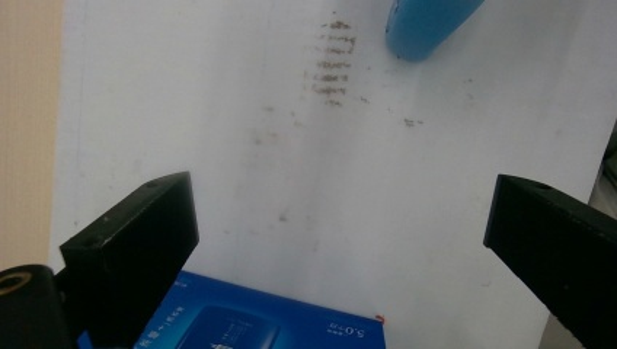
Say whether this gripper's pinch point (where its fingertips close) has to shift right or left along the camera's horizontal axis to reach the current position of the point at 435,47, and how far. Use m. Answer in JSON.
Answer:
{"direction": "right", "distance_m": 0.088}

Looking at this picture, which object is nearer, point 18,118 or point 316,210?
point 316,210

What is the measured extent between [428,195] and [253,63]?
7.75 inches

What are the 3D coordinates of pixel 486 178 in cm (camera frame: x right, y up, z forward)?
(15.5, -0.3, 27.5)

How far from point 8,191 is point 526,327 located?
55.0 cm

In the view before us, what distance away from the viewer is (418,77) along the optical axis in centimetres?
27.0

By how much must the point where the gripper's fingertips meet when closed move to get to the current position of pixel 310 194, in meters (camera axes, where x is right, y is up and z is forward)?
(-0.008, -0.010, 0.181)

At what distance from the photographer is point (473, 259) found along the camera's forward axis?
28.6cm

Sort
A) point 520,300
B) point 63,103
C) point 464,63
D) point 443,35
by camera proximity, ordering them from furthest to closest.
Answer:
point 63,103 → point 520,300 → point 464,63 → point 443,35

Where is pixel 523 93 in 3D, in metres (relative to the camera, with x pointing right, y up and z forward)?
(0.179, 0.068, 0.263)

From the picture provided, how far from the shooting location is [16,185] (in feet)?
1.13

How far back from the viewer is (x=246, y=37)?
28.2 centimetres

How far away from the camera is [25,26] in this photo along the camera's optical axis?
0.31 metres

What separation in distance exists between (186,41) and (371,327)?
0.31 m

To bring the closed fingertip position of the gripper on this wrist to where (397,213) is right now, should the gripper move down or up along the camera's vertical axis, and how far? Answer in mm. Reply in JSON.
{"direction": "down", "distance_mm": 27}

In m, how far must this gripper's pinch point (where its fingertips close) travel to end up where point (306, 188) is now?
0.18

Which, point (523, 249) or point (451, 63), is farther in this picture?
point (451, 63)

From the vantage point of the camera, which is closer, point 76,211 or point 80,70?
point 80,70

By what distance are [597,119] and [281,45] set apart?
272 millimetres

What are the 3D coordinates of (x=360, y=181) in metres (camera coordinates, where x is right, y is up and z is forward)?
(0.046, -0.006, 0.288)

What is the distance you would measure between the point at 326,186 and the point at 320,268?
3.13 inches

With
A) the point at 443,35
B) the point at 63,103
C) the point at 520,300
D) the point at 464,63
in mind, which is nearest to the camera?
the point at 443,35

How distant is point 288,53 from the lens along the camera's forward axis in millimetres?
280

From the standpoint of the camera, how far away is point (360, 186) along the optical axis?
288 mm

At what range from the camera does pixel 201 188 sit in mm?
307

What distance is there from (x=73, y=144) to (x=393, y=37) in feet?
1.06

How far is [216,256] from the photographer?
1.033 ft
